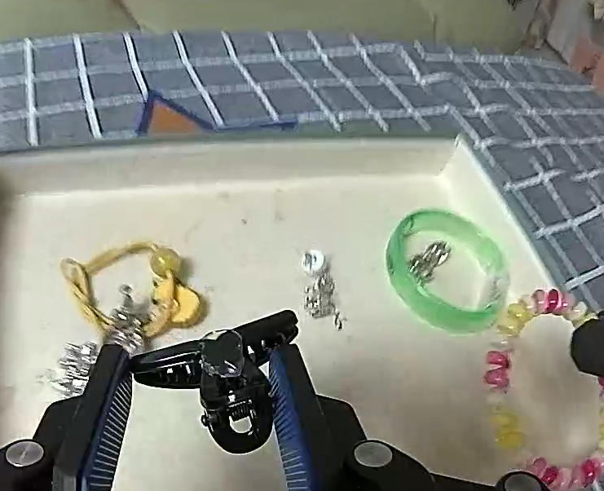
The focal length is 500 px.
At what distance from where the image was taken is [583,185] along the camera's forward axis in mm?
381

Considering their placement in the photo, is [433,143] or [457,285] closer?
[457,285]

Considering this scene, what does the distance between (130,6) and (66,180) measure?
495mm

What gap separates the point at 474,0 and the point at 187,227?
2.659 feet

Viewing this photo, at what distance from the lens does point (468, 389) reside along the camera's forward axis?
0.228m

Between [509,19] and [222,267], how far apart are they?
846 millimetres

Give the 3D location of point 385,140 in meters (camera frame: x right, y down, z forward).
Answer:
(0.050, -0.061, 0.290)

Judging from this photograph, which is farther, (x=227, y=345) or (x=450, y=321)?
(x=450, y=321)

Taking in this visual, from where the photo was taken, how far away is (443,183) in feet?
1.059

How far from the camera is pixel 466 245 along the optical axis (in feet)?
0.952

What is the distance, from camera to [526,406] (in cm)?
23.0

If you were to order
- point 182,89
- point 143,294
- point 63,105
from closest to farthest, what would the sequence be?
1. point 143,294
2. point 63,105
3. point 182,89

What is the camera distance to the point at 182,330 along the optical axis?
20.9 centimetres

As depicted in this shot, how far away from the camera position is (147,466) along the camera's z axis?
169mm

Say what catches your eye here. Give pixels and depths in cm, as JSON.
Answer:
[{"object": "black hair clip", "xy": [228, 387], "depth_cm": 11.4}, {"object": "tray", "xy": [0, 161], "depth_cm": 21.1}]

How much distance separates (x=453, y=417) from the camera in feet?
0.711

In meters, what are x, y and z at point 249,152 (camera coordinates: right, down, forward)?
(-0.027, -0.049, 0.264)

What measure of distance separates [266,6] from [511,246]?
0.527 meters
